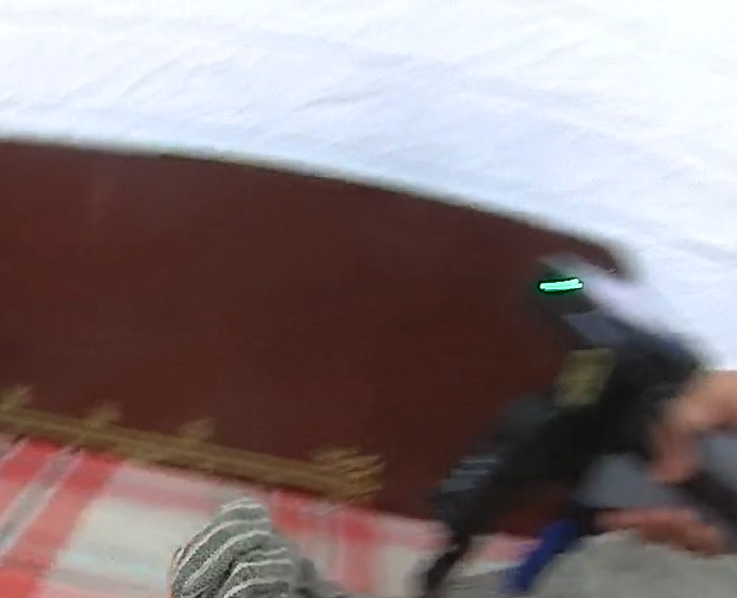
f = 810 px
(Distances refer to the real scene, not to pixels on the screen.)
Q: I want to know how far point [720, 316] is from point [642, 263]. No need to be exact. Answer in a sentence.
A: Measured point to point, point [720, 316] and point [642, 263] are 0.08 meters apart.
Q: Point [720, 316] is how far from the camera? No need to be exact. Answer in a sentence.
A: The z-distance from the camera to point [720, 316] is 0.60 meters.
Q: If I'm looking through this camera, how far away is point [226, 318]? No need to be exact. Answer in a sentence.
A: Point [226, 318] lies at roughly 0.56 meters from the camera.
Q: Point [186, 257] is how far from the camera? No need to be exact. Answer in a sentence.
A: Point [186, 257] sits 0.55 meters from the camera.
